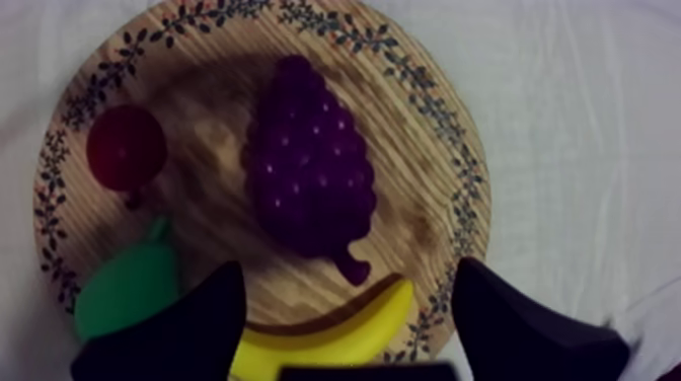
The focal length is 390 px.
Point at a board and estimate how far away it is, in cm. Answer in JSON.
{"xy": [431, 203], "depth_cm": 27.2}
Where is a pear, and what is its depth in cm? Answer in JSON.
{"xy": [127, 295], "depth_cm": 18.7}
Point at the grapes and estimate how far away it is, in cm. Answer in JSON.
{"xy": [308, 187], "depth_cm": 20.7}
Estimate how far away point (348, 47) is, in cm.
24.6
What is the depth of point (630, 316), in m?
0.358
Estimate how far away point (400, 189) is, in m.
0.270
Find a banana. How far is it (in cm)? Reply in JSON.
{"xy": [334, 333], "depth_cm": 24.5}
